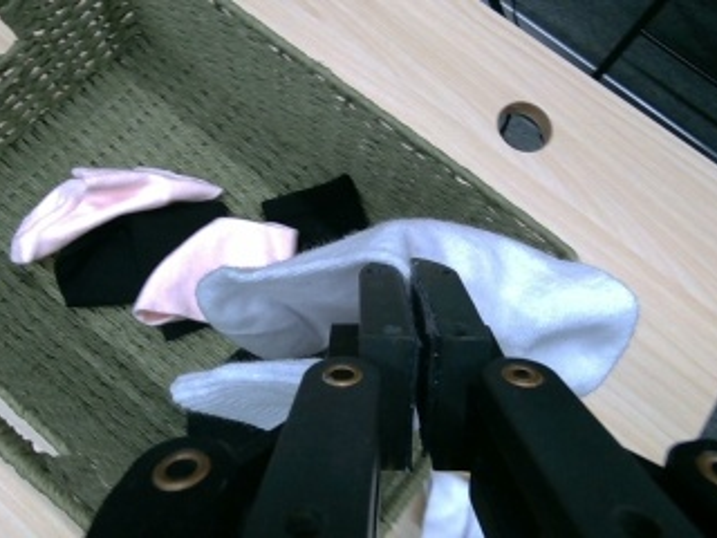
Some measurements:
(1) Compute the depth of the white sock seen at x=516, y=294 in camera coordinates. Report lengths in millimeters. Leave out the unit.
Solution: 133
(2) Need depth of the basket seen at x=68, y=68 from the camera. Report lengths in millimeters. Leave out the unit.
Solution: 370
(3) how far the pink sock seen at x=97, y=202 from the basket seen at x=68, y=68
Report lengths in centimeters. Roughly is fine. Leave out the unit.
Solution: 12
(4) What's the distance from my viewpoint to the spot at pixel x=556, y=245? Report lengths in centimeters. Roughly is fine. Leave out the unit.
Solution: 27
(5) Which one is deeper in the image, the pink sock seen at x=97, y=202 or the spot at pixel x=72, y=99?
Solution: spot at pixel x=72, y=99
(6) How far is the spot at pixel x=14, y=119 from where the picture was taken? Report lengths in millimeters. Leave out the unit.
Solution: 363
